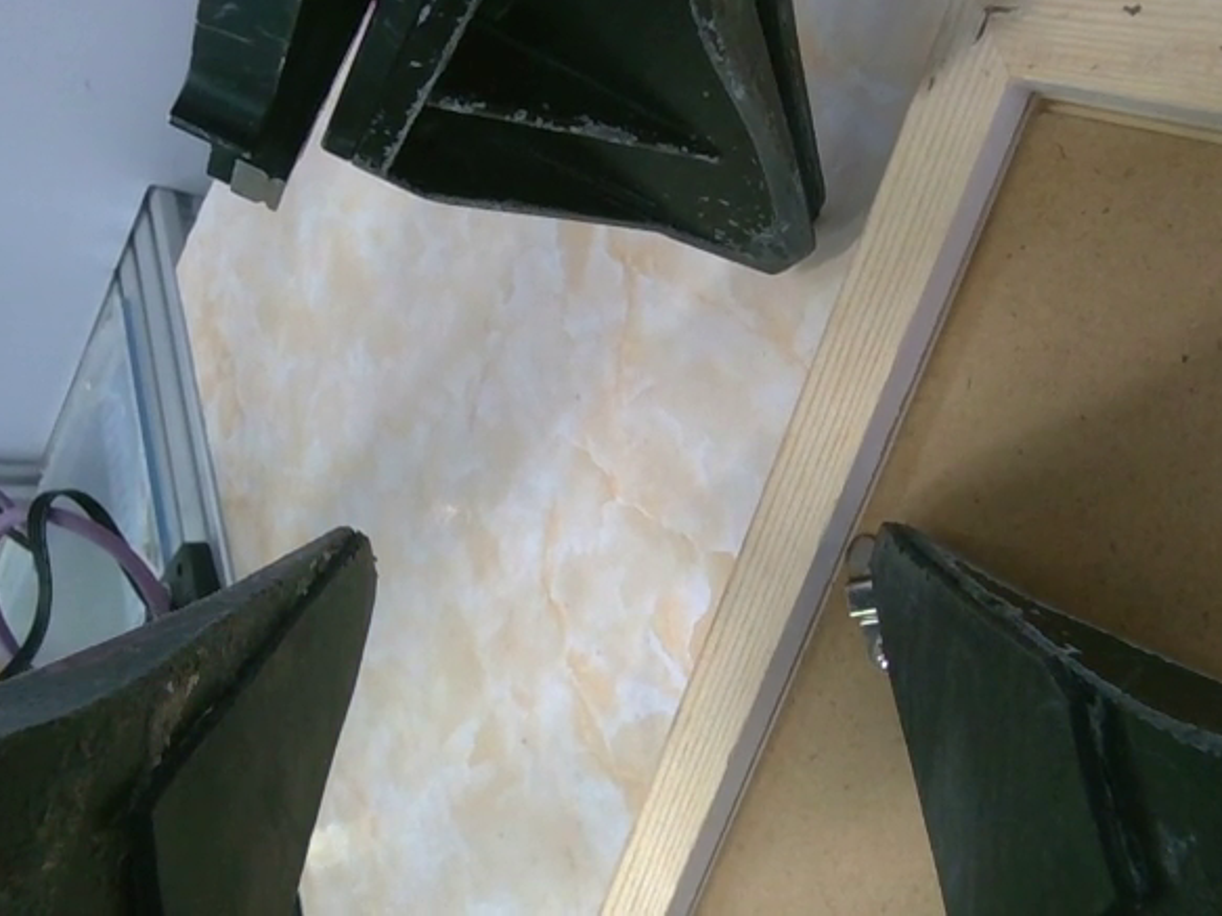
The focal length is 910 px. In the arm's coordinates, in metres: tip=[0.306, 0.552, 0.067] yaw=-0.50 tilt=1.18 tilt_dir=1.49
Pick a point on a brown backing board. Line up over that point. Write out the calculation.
Brown backing board: at (1216, 443)
Spot straight below the gripper: (726, 544)
Gap right in the picture ≈ 0.080 m
Gap up in the picture ≈ 0.013 m
Picture right, in the arm's axes = (cos(yaw), sin(yaw)) = (cos(-0.50), sin(-0.50)) = (0.878, -0.479)
Picture up, in the arm's axes = (-sin(yaw), cos(yaw)) = (0.479, 0.878)
Move = gap right × picture right + gap up × picture up = 0.080 × (0.878, -0.479) + 0.013 × (0.479, 0.878) = (0.076, -0.027) m
Goal = tip + move = (0.306, 0.552) + (0.076, -0.027) = (0.382, 0.525) m
Length of the move = √(0.076² + (-0.027)²) = 0.081 m
Lined up to begin with (within 0.02 m)? 0.081 ≥ 0.02, so no
